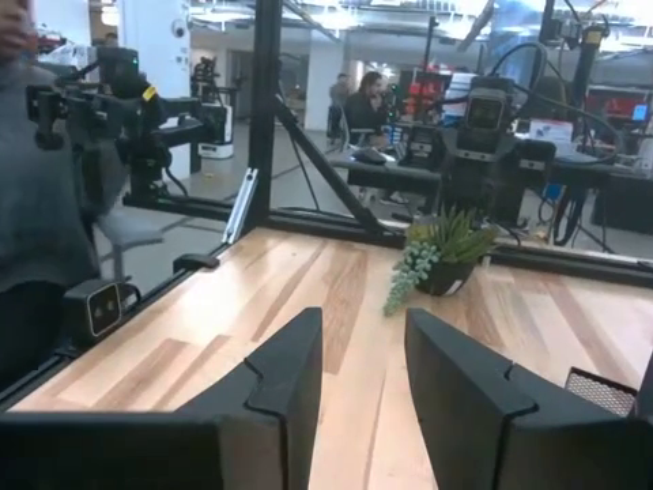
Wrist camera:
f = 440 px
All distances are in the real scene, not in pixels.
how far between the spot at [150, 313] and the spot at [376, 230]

16.8 inches.

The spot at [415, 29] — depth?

159.2 inches.

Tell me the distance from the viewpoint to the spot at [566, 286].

27.4 inches.

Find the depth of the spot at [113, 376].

15.1 inches.

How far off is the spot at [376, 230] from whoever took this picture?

31.1 inches.

